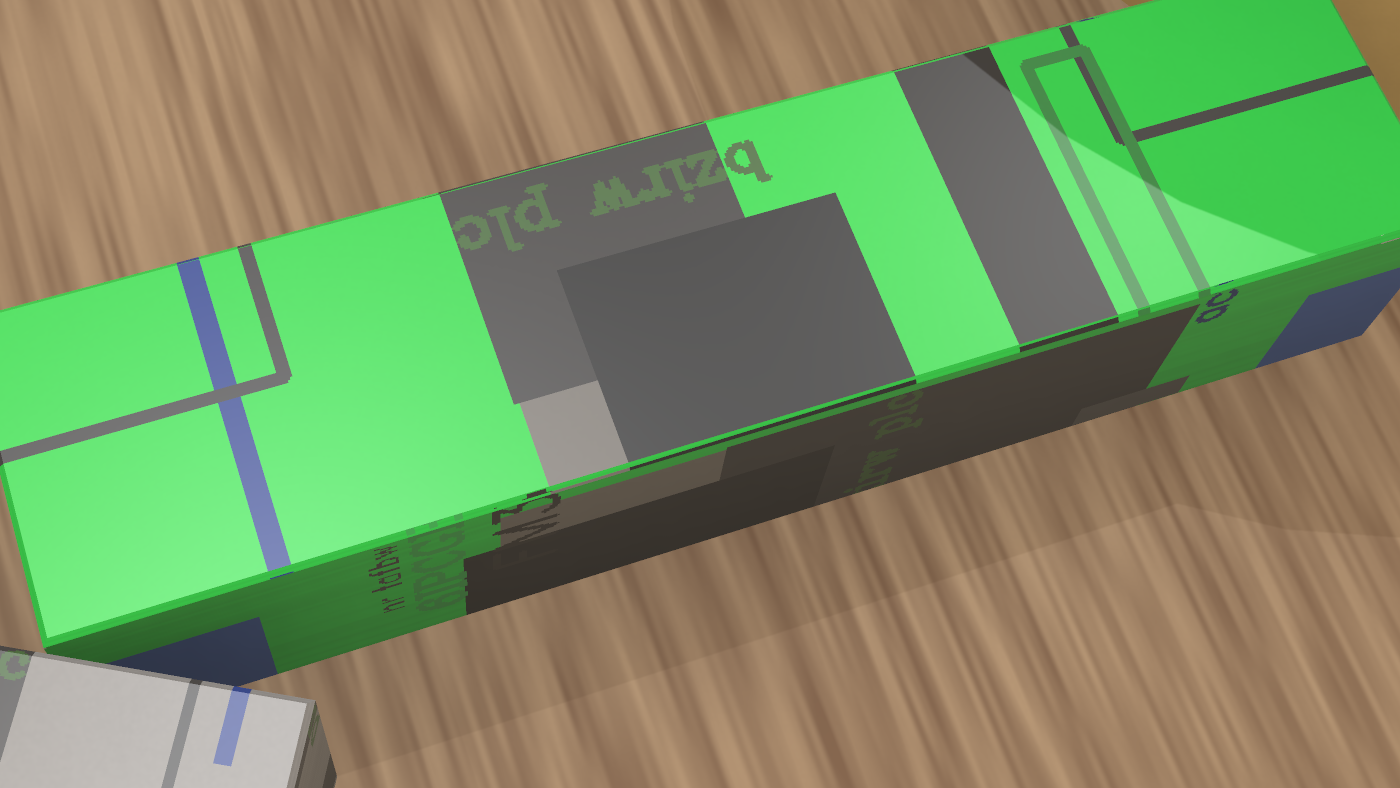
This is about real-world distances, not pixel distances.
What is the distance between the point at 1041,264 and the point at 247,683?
0.403ft

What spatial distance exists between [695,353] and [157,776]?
3.37 inches

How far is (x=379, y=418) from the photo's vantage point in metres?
0.27

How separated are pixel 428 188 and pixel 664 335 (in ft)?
0.22

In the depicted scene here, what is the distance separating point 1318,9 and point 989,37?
0.06m

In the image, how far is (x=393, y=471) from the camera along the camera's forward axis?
0.27 m

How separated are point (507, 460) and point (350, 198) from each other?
7.5cm

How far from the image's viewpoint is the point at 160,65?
1.105 feet

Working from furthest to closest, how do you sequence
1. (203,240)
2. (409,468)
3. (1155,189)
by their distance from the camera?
(203,240) > (1155,189) > (409,468)

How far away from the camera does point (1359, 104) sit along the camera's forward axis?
306 millimetres

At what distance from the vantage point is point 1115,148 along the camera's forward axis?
0.30m

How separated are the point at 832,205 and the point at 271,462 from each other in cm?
8.2

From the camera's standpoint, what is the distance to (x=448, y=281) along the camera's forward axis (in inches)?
11.12

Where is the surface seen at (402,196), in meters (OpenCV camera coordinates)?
(-0.046, -0.030, 0.331)

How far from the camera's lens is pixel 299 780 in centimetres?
25.7

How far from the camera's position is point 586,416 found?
0.28 meters

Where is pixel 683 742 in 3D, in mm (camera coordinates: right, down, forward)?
(-2, 48, 298)

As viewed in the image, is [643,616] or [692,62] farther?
[692,62]

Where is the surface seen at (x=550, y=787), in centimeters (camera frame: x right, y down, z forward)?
(-2.0, 5.4, 29.4)

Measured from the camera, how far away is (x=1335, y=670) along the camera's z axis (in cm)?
31.0

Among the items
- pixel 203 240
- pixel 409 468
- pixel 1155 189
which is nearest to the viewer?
pixel 409 468
